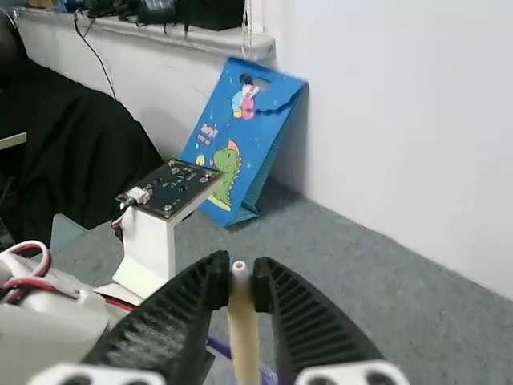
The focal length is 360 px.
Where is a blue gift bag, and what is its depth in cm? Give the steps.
Pixel: (240, 144)
Edges: (208, 213), (265, 66)
Span in the image = √((265 − 208)² + (213 − 66)²) = 158 px
Physical span ≈ 27.7 cm
Distance from the camera = focal length × physical span ÷ span in the image = 360 × 27.7 ÷ 158 = 63.1 cm
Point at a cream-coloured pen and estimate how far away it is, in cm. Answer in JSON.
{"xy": [242, 330], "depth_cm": 13.4}
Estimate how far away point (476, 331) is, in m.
0.428
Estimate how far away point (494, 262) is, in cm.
46.1
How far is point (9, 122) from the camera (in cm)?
122.1
